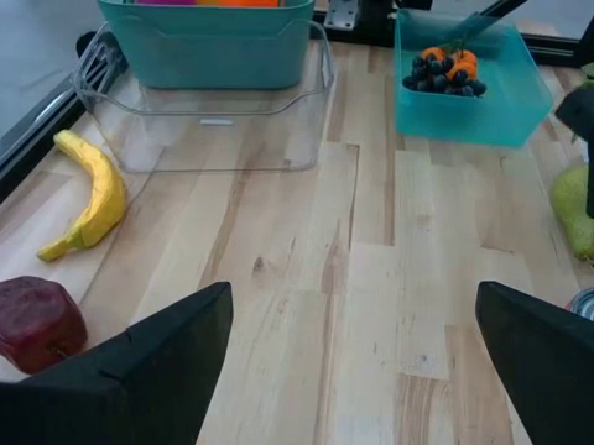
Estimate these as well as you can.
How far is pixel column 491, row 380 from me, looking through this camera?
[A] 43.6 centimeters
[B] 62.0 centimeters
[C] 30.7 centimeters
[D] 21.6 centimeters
[C]

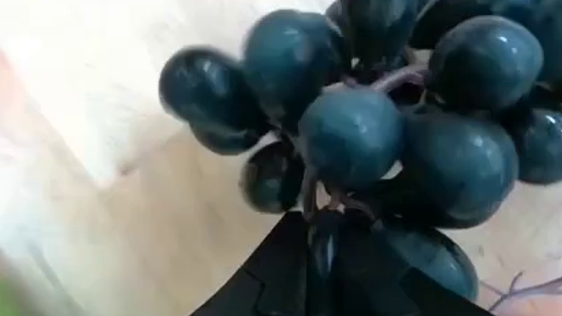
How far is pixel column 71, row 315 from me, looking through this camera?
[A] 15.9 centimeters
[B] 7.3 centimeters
[A]

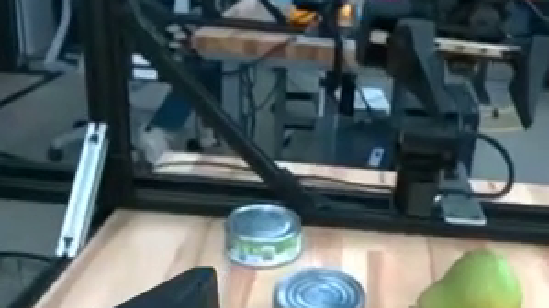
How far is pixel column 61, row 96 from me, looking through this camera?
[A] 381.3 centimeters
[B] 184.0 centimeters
[A]

